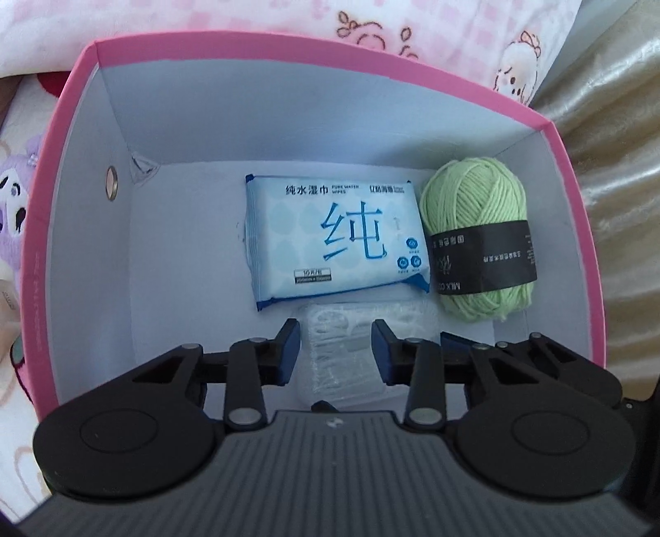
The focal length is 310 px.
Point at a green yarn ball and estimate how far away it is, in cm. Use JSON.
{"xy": [478, 239], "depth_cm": 17.8}
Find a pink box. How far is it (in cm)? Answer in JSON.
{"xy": [573, 177], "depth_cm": 16.5}
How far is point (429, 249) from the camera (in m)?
0.214
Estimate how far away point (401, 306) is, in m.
0.185
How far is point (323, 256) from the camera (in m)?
0.180
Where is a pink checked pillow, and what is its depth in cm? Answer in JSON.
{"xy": [412, 37], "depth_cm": 18.1}
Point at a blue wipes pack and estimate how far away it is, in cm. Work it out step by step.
Pixel: (330, 239)
Endpoints: (246, 243), (421, 224)
Apparent span = sqrt((421 - 246)**2 + (243 - 224)**2) = 176 px
Physical span ~ 11.4 cm
Distance from the camera = focal length * physical span / apparent span = 310 * 11.4 / 176 = 20.1 cm
